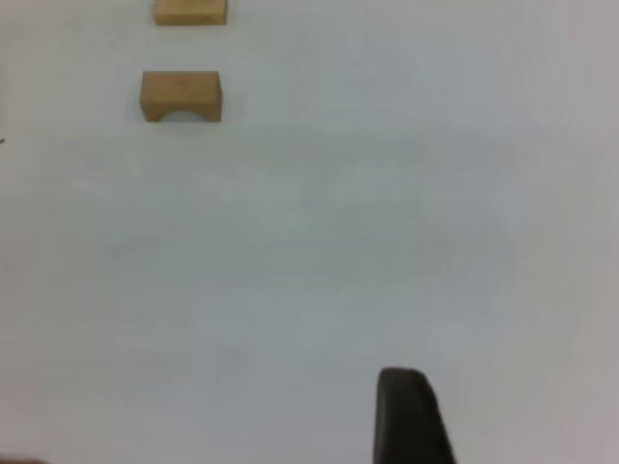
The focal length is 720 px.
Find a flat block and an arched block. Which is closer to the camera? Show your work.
Flat block: pixel (189, 6), depth ≈ 61.6 cm
Arched block: pixel (182, 95), depth ≈ 55.4 cm
Comparison: 55.4 < 61.6
Closer: arched block
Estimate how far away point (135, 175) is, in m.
0.555
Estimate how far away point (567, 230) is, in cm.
52.1
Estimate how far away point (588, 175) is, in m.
0.541
